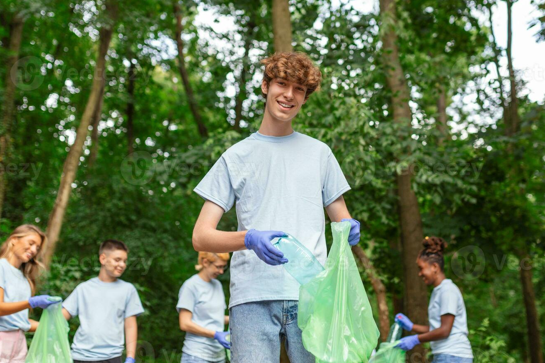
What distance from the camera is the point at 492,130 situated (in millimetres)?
8688

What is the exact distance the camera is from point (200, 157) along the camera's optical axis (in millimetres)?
8437

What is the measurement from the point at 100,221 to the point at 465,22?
782cm

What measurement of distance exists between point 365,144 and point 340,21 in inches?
88.0

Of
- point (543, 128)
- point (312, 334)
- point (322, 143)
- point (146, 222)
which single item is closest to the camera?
point (312, 334)

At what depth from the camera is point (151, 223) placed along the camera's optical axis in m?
11.6

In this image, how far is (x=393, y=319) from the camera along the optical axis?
13.3 meters

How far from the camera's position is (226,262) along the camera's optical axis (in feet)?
15.6

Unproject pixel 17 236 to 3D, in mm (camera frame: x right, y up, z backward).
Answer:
(-1778, -383, -4071)

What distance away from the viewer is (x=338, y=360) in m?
1.74

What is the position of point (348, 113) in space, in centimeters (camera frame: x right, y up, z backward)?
(91, 82, -697)

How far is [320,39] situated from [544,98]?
326 centimetres

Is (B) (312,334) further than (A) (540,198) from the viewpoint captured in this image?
No

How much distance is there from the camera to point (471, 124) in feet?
32.6

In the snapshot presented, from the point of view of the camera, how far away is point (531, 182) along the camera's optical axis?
370 inches

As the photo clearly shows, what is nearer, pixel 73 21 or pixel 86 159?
pixel 73 21

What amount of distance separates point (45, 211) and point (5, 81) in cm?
268

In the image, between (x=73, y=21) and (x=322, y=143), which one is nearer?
(x=322, y=143)

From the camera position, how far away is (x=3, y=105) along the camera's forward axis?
10.3 m

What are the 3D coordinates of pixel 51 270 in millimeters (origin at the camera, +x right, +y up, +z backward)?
(-3155, -1273, -8319)

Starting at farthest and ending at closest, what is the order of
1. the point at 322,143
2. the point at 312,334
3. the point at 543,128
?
the point at 543,128 > the point at 322,143 > the point at 312,334

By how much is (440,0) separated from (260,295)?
28.9 feet

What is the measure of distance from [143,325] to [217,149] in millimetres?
5551
